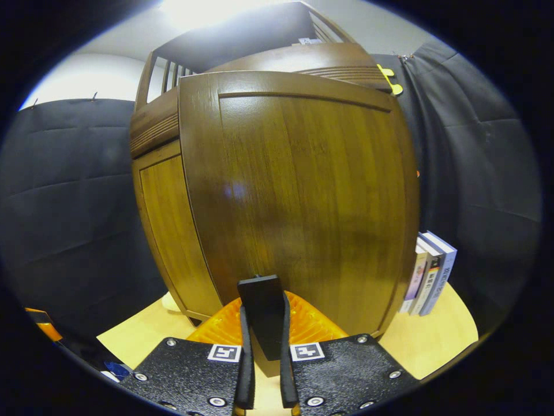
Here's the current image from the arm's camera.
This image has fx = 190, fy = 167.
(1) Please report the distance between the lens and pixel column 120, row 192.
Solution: ~98.1cm
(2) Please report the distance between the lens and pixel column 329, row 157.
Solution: ~17.2cm
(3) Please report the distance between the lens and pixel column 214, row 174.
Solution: ~14.5cm
